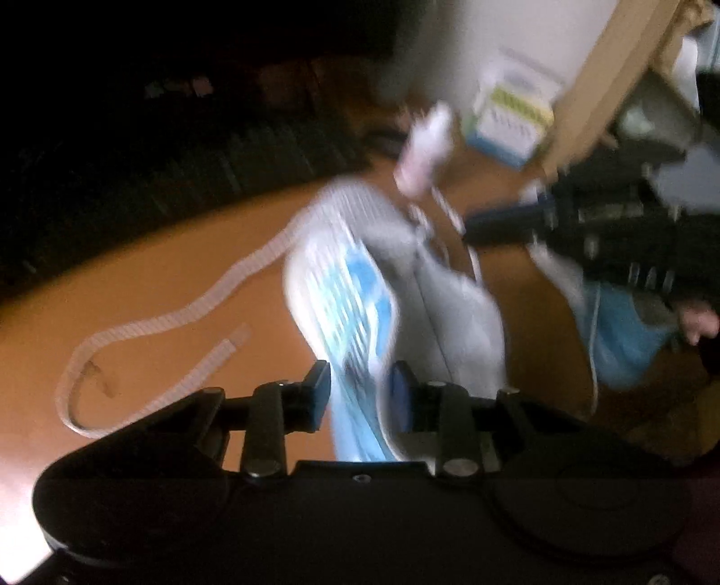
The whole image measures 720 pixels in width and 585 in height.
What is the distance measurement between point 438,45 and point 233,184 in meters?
0.440

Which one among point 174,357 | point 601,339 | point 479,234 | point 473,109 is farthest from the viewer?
point 473,109

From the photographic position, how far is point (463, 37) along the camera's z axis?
430 millimetres

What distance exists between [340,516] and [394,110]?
549 mm

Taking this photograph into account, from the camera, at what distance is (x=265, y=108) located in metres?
0.361

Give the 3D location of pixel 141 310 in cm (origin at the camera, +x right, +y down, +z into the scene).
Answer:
(-17.7, 1.5, 22.8)

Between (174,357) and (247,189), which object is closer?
(174,357)

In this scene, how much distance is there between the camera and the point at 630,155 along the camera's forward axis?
13.7 cm

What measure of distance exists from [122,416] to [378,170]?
360mm

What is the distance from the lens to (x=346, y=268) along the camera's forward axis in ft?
0.687

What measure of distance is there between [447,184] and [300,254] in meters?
0.241

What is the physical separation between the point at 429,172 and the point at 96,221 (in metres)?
0.335

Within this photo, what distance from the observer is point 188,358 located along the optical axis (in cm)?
22.2

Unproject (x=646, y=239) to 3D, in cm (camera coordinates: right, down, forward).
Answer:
(11.1, -2.0, 9.4)

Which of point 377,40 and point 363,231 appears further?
point 377,40

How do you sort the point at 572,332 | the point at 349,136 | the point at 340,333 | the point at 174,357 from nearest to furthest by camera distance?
1. the point at 340,333
2. the point at 174,357
3. the point at 572,332
4. the point at 349,136

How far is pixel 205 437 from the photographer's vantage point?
69mm

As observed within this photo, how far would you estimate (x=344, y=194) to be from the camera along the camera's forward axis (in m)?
0.267

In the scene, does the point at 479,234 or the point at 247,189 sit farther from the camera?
the point at 247,189

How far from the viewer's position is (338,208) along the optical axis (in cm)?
25.3

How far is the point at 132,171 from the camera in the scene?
266 mm

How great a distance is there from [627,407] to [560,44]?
56.7cm

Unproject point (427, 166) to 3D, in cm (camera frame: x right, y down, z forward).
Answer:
(6.9, -12.9, 32.7)
